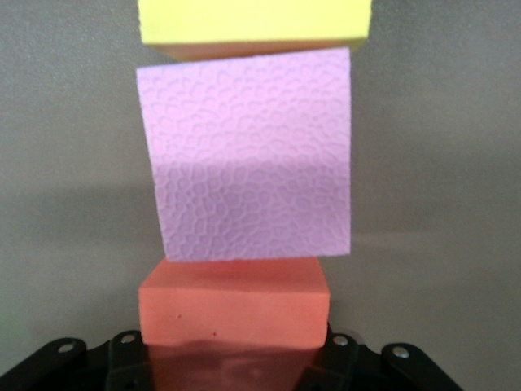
Suppose a pointer is wrongly resting on the orange block @ x=270, y=301 instead of the yellow block @ x=187, y=28. To fix it, should it slide left or right in the picture? Left
If the gripper drifted off the orange block @ x=270, y=301 and ended up over the yellow block @ x=187, y=28, which way did it drift, left or right? Left
